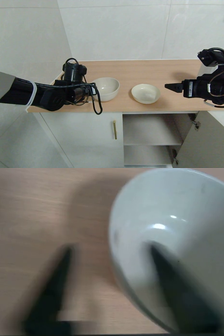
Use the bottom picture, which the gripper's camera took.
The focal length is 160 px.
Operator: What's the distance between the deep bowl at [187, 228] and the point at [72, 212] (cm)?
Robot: 13.4 centimeters
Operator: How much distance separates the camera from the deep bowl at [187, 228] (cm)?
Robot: 19.4 centimeters
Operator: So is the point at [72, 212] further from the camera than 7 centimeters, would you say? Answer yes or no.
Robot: Yes
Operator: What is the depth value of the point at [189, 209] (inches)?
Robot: 6.5 inches
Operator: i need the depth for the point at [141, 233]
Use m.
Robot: 0.185 meters
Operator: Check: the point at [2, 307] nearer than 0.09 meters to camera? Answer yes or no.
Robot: No
